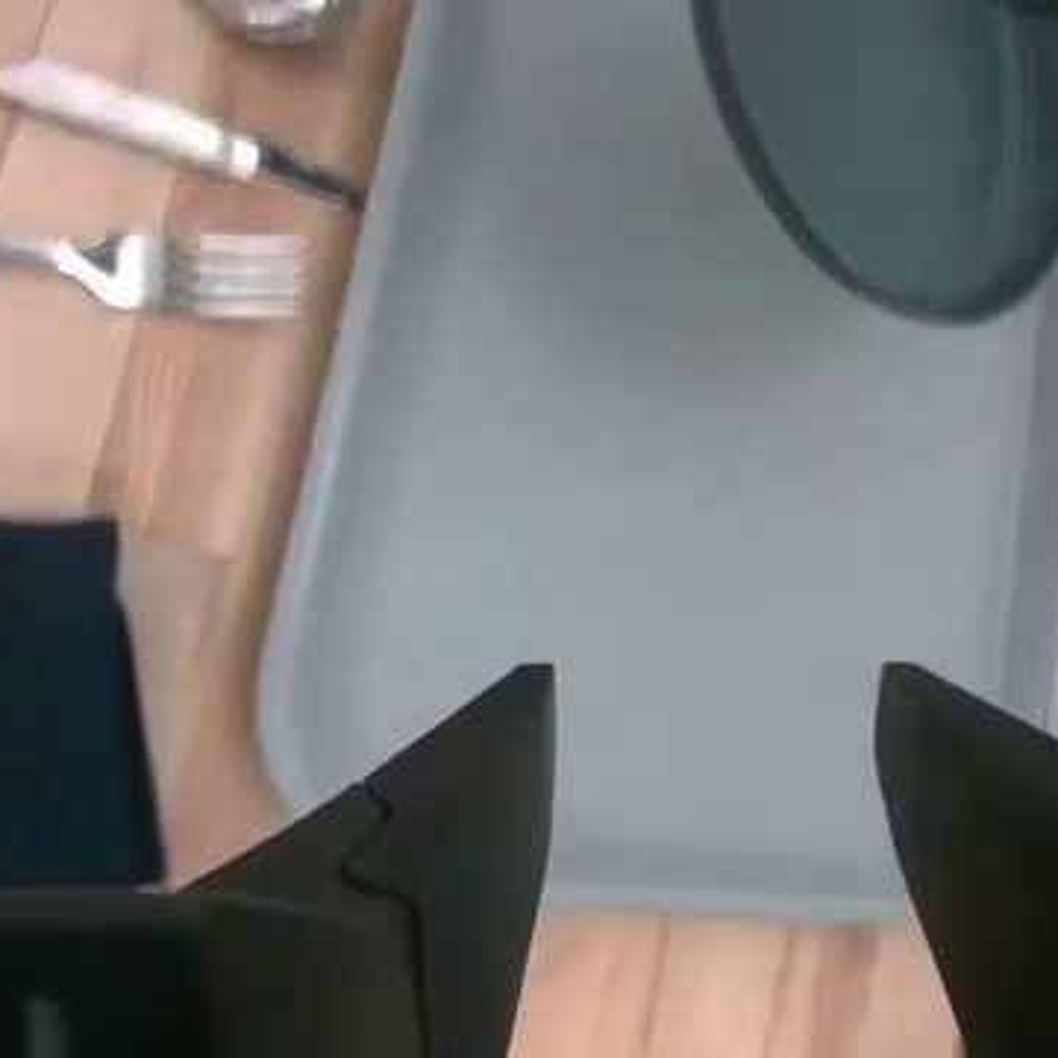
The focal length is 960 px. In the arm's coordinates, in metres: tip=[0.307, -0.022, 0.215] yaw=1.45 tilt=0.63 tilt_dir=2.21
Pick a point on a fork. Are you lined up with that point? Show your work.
Fork: at (221, 277)
Spot straight below the gripper: (329, 626)
Gap right in the image ~ -0.035 m
Gap up in the image ~ 0.112 m
Image right, in the arm's axes = (cos(yaw), sin(yaw)) = (cos(1.45), sin(1.45)) = (0.121, 0.993)
Image up, in the arm's axes = (-sin(yaw), cos(yaw)) = (-0.993, 0.121)
Move = gap right * image right + gap up * image up = -0.035 * (0.121, 0.993) + 0.112 * (-0.993, 0.121) = (-0.115, -0.021) m
New position = tip + move = (0.307, -0.022) + (-0.115, -0.021) = (0.192, -0.043) m
Distance to move = sqrt((-0.115)**2 + (-0.021)**2) = 0.117 m
Lined up (within 0.02 m)? 0.117 >= 0.02, so no
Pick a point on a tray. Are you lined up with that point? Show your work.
Tray: at (703, 486)
Spot straight below the gripper: (329, 626)
Gap right in the image ~ 0.147 m
Gap up in the image ~ 0.054 m
Image right, in the arm's axes = (cos(yaw), sin(yaw)) = (cos(1.45), sin(1.45)) = (0.121, 0.993)
Image up, in the arm's axes = (-sin(yaw), cos(yaw)) = (-0.993, 0.121)
Move = gap right * image right + gap up * image up = 0.147 * (0.121, 0.993) + 0.054 * (-0.993, 0.121) = (-0.036, 0.153) m
New position = tip + move = (0.307, -0.022) + (-0.036, 0.153) = (0.271, 0.131) m
Distance to move = sqrt((-0.036)**2 + 0.153**2) = 0.157 m
Lined up (within 0.02 m)? 0.157 >= 0.02, so no
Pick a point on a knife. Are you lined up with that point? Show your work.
Knife: at (116, 116)
Spot straight below the gripper: (329, 626)
Gap right in the image ~ -0.066 m
Gap up in the image ~ 0.157 m
Image right, in the arm's axes = (cos(yaw), sin(yaw)) = (cos(1.45), sin(1.45)) = (0.121, 0.993)
Image up, in the arm's axes = (-sin(yaw), cos(yaw)) = (-0.993, 0.121)
Move = gap right * image right + gap up * image up = -0.066 * (0.121, 0.993) + 0.157 * (-0.993, 0.121) = (-0.164, -0.047) m
New position = tip + move = (0.307, -0.022) + (-0.164, -0.047) = (0.143, -0.069) m
Distance to move = sqrt((-0.164)**2 + (-0.047)**2) = 0.171 m
Lined up (within 0.02 m)? 0.171 >= 0.02, so no
